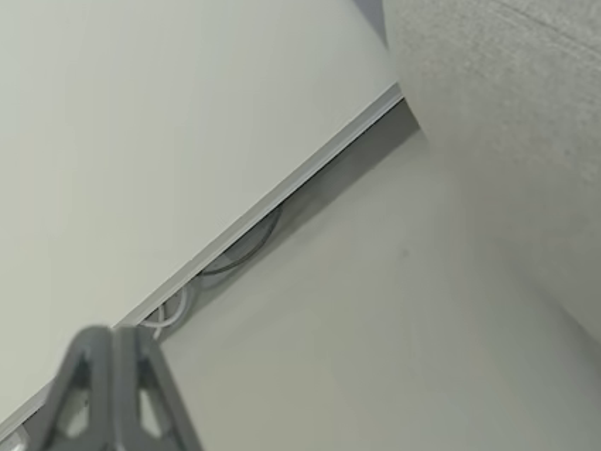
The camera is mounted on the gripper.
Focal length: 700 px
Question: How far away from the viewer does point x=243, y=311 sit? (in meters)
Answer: 0.804 meters.

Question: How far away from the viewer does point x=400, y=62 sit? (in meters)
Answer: 0.441 meters.

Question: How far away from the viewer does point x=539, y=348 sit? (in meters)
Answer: 0.591 meters.

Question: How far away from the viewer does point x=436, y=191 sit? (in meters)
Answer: 0.763 meters.

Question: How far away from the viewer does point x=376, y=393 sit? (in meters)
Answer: 0.638 meters.

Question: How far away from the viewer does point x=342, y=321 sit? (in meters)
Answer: 0.716 meters.

